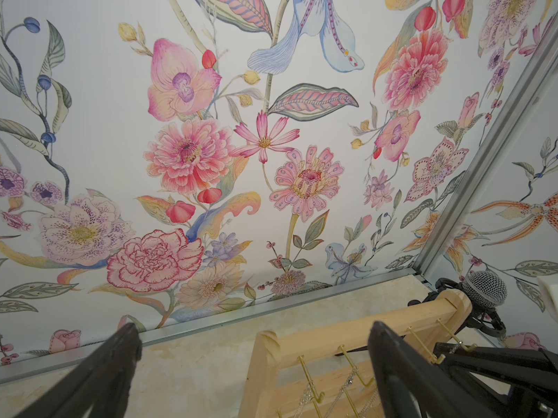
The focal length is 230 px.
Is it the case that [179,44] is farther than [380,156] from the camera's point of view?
No

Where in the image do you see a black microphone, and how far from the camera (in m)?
[483, 289], 0.395 m

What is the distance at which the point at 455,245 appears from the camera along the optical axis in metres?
0.72

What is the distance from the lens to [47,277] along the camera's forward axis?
0.32m

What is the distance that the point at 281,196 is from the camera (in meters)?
0.43

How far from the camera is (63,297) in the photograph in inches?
13.79

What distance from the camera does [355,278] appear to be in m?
0.68

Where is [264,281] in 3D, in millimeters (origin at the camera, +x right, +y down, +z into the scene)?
(-35, 150, 525)

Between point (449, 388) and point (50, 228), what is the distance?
42.7 cm

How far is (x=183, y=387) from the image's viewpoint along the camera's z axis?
15.10 inches

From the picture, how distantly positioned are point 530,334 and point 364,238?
1.352 feet

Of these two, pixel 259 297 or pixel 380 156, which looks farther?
pixel 259 297

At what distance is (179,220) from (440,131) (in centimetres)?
55.6

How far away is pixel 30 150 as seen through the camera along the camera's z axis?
0.25 metres

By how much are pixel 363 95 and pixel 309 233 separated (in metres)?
0.26

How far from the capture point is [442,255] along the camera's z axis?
0.75 meters

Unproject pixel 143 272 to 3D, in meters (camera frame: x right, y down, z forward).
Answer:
(-0.236, 0.103, 0.388)

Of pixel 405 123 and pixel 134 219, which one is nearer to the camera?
pixel 134 219
